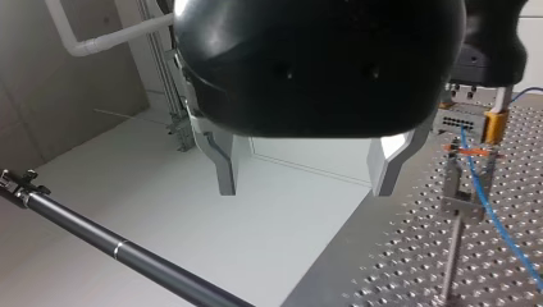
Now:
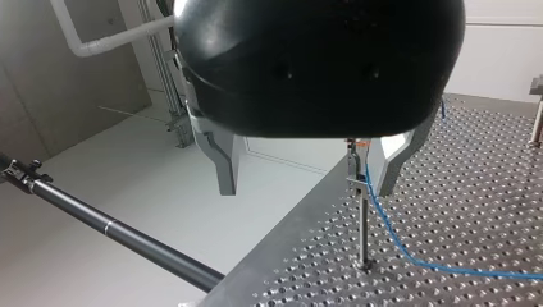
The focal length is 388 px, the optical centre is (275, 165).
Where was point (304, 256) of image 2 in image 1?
[367, 290]
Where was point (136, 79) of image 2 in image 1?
[134, 81]
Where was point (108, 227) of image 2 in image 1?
[118, 249]
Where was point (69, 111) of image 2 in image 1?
[64, 114]
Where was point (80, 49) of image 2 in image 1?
[75, 48]
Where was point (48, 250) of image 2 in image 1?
[43, 262]
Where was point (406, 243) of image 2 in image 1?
[493, 272]
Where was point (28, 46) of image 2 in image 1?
[21, 46]
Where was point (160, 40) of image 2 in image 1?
[160, 39]
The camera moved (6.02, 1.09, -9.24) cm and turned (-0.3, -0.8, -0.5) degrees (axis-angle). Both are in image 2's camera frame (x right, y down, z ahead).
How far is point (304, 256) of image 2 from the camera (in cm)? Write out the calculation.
Same point in image 1: (367, 290)
Lens distortion: small
With the camera's turn undone = (367, 290) rotated by (0.3, 0.8, 0.5) degrees = (371, 289)
Parallax in x = 371 - 304 = 67 px
Pixels from centre = 371 - 275 = 96 px
Depth = (focal length * move right - pixels from centre * move ahead) / parallax = (388 * 6.02 - 96 * (-9.24)) / 67 = (2335.76 - (-887.04)) / 67 = 3222.8 / 67 = 48.1 cm
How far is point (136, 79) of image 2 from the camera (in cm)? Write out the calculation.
Same point in image 1: (134, 81)
Lens distortion: small
With the camera's turn undone = (134, 81) rotated by (0.3, 0.8, 0.5) degrees = (141, 78)
Parallax in x = 141 - 136 = 5 px, too small to triangulate
Estimated depth: about 266.8 cm
